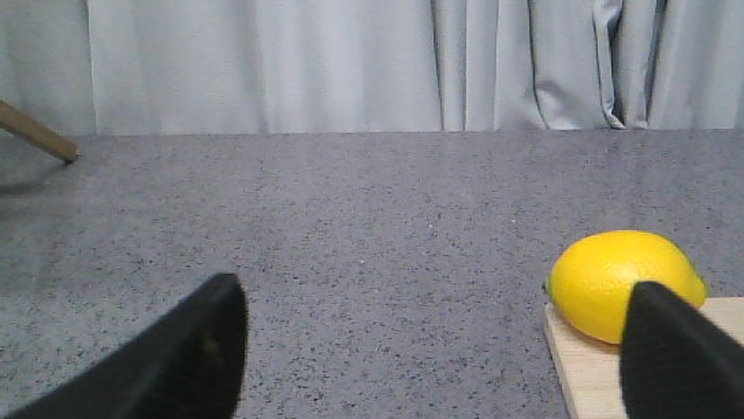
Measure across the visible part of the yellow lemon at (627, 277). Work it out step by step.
Physical size ≈ 8.1 cm
Opposite edges: (558, 309), (684, 253)
Size in the image = √((684 − 558)² + (309 − 253)²) = 138 px
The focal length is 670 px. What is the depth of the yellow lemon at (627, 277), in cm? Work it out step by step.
Distance = focal length × physical size / size in the image = 670 × 8.1 / 138 = 39.3 cm
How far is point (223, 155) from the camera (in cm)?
69.5
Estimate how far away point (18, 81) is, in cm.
70.7
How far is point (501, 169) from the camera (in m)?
0.67
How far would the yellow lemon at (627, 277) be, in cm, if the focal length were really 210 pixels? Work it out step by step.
Distance = focal length × physical size / size in the image = 210 × 8.1 / 138 = 12.3 cm
